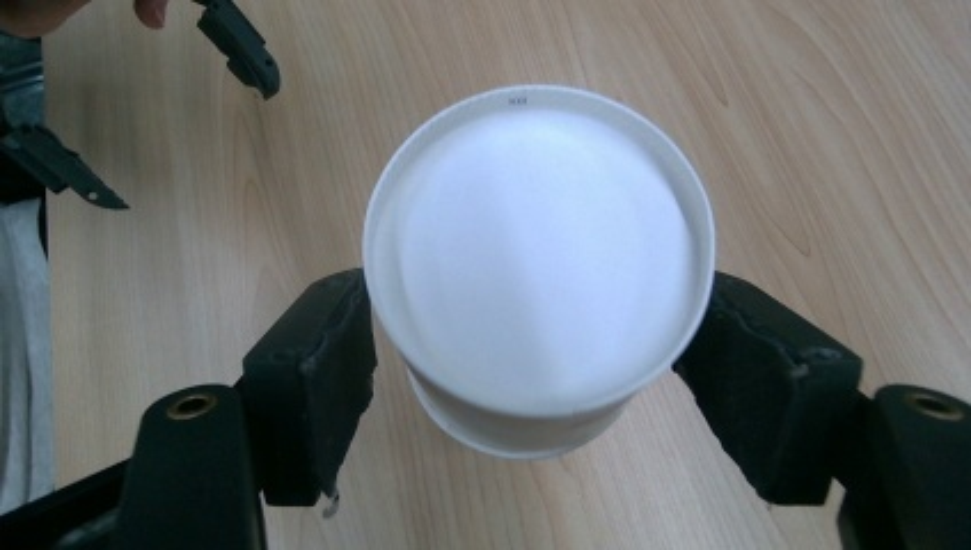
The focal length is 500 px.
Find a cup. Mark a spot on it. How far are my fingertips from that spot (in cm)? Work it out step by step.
Where the fingertips would meet: at (524, 303), depth ≈ 11.2 cm
Cup: at (541, 223), depth ≈ 8.1 cm
Forward = object depth − fingertip depth = 8.1 − 11.2 = -3.1 cm
Right of the fingertips ≈ 0.0 cm
Down from the fingertips ≈ -1.5 cm
Total distance = √(forward² + right² + down²) = √((-3.1)² + 0.0² + (-1.5)²) = 3.4 cm
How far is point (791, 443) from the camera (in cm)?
6.9
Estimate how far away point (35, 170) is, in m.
0.175
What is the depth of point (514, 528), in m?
0.234
